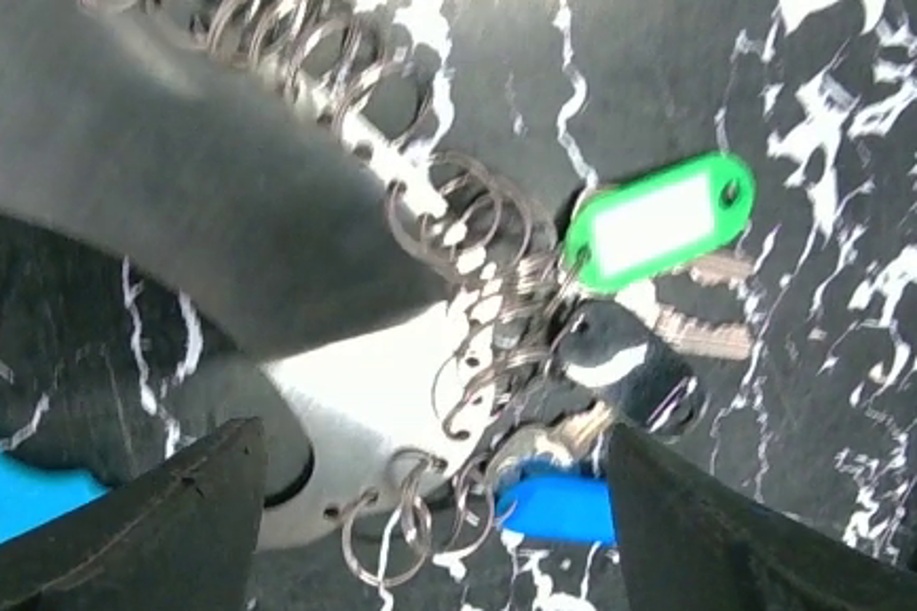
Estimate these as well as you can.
Give the depth of the silver key seen at [529, 445] relative to the camera.
(A) 83.1 centimeters (B) 52.1 centimeters (C) 20.5 centimeters (D) 32.6 centimeters
C

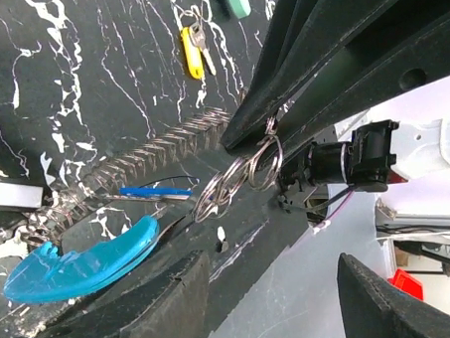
Give the depth of the yellow key seen at [195, 58] relative to the camera.
(A) 38.6 centimeters (B) 57.3 centimeters (C) 85.0 centimeters (D) 126.0 centimeters
A

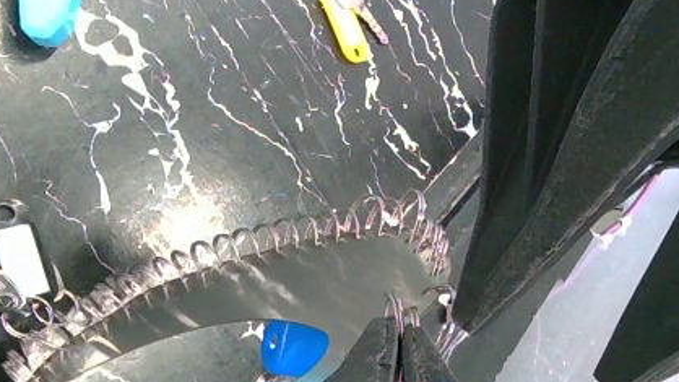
Give the depth of the yellow key seen at [345, 25] relative to the camera.
(A) 38.2 centimeters (B) 9.9 centimeters (C) 19.4 centimeters (D) 74.9 centimeters
A

